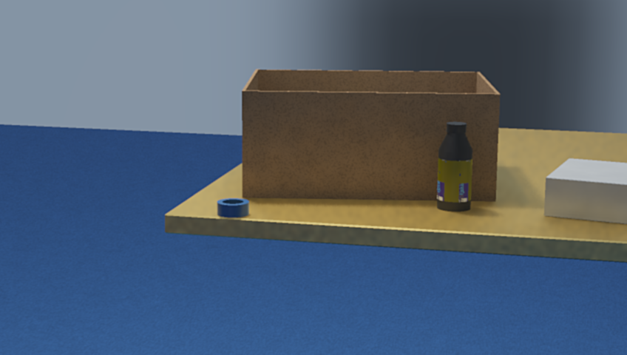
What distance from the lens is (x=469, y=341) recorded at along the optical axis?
3406 mm

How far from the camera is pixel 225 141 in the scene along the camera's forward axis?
21.482 feet

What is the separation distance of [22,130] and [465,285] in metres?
3.642

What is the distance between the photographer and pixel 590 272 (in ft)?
13.463

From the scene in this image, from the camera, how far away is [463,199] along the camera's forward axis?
1.856 meters

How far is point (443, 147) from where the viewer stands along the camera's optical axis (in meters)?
1.851

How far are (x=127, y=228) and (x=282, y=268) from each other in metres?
0.798

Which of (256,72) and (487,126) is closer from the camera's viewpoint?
(487,126)

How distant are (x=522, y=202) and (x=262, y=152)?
0.415 m

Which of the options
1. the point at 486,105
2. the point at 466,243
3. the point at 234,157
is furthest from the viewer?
the point at 234,157

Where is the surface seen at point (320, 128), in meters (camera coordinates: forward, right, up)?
(1.914, 0.011, 0.077)

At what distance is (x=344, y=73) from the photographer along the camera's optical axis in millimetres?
2193

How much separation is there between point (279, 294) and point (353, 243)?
207.5 centimetres

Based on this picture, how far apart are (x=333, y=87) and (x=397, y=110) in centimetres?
31.2

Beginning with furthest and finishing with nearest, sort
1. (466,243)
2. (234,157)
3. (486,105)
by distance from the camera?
(234,157) → (486,105) → (466,243)

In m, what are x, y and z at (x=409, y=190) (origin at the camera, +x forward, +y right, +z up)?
(1.930, 0.151, -0.020)

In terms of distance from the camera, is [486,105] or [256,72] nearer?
[486,105]

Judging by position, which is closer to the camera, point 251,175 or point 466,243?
point 466,243

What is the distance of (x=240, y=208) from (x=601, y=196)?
529 millimetres

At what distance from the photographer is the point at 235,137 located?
21.870 feet

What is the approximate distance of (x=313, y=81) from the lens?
219.7 cm

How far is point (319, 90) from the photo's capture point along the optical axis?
2.200 meters

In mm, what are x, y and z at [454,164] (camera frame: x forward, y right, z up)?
(1843, 212, 19)
